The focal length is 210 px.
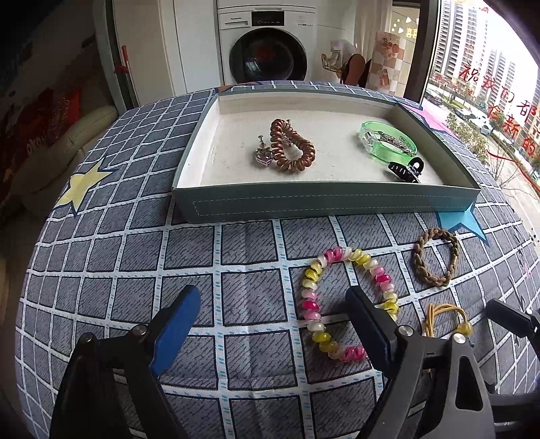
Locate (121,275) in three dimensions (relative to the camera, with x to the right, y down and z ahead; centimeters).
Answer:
(-11.6, 3.4, 12.7)

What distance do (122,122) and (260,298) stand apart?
45.7 centimetres

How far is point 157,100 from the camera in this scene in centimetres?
83.5

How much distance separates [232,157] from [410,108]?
45.5 cm

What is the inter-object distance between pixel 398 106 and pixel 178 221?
36.0cm

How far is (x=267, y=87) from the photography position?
35.0 centimetres

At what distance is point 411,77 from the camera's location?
0.748m

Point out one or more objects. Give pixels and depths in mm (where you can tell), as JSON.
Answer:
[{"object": "tan braided hair tie", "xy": [436, 258]}, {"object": "small purple earring", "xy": [262, 156], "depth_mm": 188}, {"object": "checked cloth", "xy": [135, 270], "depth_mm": 130}, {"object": "brown coil hair tie", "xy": [293, 146]}, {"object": "shallow grey-green tray", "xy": [324, 202], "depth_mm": 142}, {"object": "clear green bangle", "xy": [387, 139]}]

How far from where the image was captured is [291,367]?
9.6cm

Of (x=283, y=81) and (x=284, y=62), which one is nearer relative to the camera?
(x=283, y=81)

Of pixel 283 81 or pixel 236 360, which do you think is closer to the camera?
pixel 236 360

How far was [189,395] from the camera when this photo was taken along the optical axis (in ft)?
0.274

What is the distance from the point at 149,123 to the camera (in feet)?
0.937

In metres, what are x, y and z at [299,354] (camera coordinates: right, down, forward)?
(0.015, 0.068, 0.100)

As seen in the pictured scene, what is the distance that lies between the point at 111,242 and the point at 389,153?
287mm

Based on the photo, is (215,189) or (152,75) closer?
(215,189)

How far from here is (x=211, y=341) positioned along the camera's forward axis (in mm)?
104

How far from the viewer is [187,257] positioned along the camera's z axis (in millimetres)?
136
